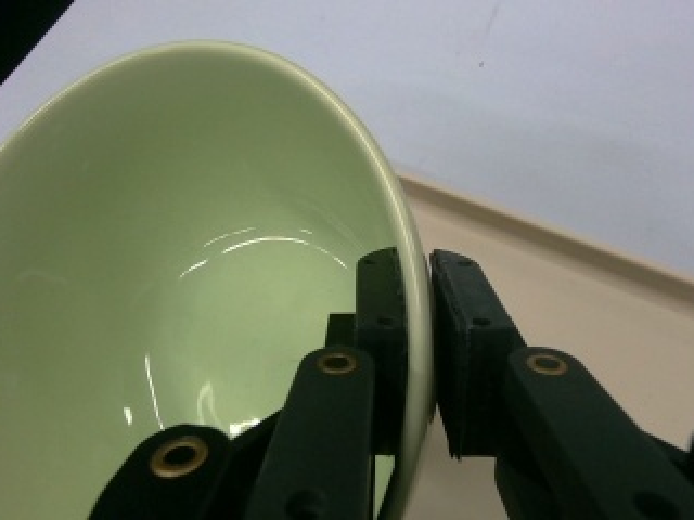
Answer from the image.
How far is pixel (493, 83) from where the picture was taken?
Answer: 211 millimeters
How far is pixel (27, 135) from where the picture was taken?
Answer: 104 millimeters
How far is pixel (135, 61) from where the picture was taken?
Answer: 101 millimeters
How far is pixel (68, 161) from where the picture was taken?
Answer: 107 millimeters
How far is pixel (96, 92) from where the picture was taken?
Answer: 102 millimeters
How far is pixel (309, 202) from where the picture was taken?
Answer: 109 millimeters
